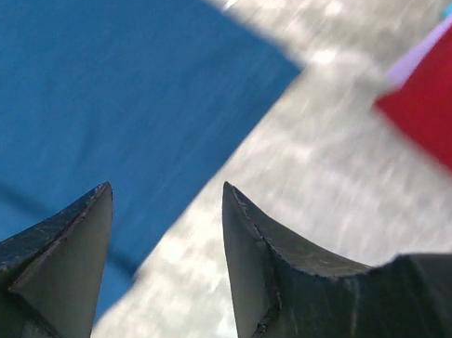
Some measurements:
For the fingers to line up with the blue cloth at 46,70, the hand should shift 8.7 centimetres left.
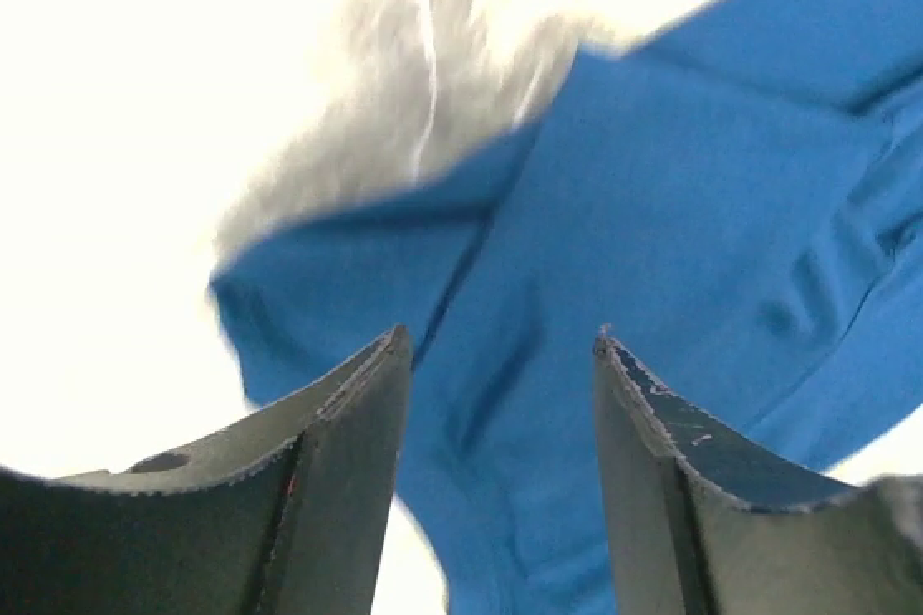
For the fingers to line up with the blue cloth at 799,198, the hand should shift 10.9 centimetres right.
